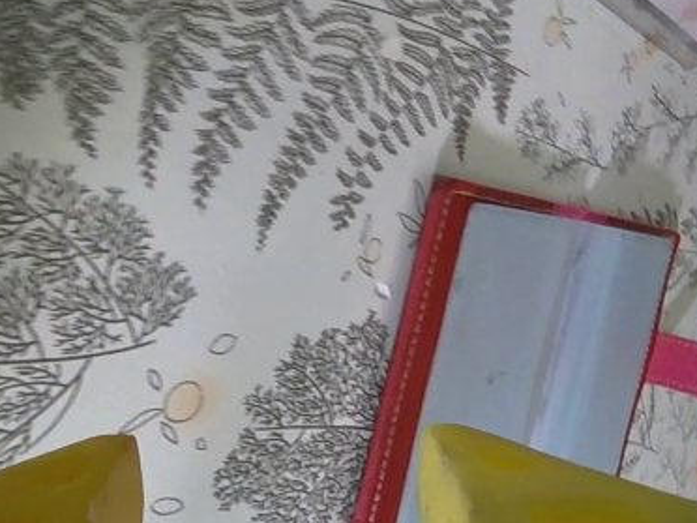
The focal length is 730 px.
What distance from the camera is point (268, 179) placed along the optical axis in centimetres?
14.7

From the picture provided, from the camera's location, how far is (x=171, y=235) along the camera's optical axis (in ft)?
0.439

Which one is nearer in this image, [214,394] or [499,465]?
[499,465]

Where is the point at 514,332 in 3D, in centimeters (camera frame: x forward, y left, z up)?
(21.6, -4.6, -2.0)

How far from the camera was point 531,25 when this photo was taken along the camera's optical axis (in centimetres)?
20.1

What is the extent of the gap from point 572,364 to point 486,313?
5.8cm

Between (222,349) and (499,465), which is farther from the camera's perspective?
(222,349)

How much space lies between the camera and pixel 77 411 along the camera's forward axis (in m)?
0.129

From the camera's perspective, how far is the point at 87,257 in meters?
0.122

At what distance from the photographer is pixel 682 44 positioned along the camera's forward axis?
0.844 ft

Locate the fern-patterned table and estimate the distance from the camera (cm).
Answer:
(36, 122), 11.0 cm

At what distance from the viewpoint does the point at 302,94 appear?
14.8 centimetres

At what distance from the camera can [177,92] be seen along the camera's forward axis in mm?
127

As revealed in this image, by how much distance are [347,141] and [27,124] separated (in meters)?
0.073

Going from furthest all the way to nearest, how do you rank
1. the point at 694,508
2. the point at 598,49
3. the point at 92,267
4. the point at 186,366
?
1. the point at 598,49
2. the point at 186,366
3. the point at 92,267
4. the point at 694,508

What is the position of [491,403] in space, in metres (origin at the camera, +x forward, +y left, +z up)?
(0.218, -0.040, -0.040)

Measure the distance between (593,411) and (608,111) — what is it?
0.102m

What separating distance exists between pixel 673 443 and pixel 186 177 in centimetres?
31.2
